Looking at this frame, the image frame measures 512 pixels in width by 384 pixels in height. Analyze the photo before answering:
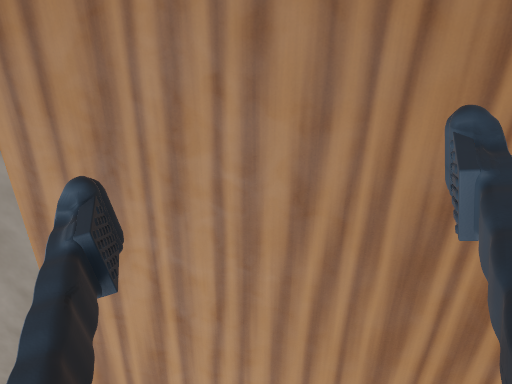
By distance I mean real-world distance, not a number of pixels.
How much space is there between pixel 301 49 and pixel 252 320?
30.3 cm

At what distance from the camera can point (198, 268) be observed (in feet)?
1.604

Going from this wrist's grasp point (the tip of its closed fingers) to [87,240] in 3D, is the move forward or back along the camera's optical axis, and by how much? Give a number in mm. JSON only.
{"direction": "back", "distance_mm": 32}

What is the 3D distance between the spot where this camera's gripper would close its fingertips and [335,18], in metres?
0.205

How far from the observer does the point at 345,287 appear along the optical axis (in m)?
0.468

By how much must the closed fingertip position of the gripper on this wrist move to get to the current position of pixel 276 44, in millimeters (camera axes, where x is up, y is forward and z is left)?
(107, 175, -9)

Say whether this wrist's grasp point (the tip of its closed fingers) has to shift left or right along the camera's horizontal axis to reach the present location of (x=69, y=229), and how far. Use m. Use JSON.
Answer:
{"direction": "left", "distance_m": 0.066}

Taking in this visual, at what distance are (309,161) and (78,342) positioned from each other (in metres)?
0.304

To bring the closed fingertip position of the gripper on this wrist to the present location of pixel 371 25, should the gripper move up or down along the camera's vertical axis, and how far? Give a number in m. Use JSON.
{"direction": "up", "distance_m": 0.115}

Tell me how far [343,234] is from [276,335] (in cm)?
16.2

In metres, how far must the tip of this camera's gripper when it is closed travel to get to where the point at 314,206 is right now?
0.251

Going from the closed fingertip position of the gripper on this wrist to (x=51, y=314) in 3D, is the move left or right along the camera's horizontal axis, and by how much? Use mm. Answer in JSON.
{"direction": "left", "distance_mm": 57}

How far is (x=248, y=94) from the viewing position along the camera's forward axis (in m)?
0.377

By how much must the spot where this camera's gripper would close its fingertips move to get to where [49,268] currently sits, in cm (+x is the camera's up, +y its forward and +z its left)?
(-2.7, -4.3, 6.6)

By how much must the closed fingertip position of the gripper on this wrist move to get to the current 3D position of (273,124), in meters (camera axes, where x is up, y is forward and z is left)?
(0.051, 0.210, -0.008)

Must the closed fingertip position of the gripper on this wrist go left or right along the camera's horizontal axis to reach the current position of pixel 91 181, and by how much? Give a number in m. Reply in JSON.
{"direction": "left", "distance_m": 0.066}

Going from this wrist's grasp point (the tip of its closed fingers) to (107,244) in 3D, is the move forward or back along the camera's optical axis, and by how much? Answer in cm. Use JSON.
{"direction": "back", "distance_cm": 1.8}

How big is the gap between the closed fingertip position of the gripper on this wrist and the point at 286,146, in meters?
0.223

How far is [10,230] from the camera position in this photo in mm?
1723

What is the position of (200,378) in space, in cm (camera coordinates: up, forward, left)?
(-23.7, 58.9, 7.1)
